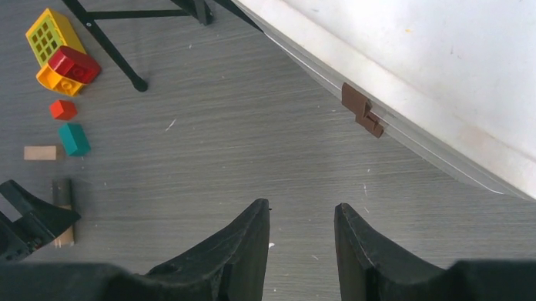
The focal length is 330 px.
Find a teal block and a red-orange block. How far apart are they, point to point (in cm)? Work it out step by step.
Teal block: pixel (72, 133), depth: about 53.8 cm
Red-orange block: pixel (72, 64), depth: about 50.2 cm
Offset across the image: about 10.5 cm
Depth offset = 53.8 - 50.2 = 3.6 cm
Straight-line distance = sqrt(offset across the image^2 + depth offset^2) = sqrt(10.5^2 + 3.6^2) = 11.1 cm
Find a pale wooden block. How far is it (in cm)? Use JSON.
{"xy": [35, 152], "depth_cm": 57.5}
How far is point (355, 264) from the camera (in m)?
0.082
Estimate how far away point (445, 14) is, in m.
0.179
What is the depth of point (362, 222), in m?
0.112
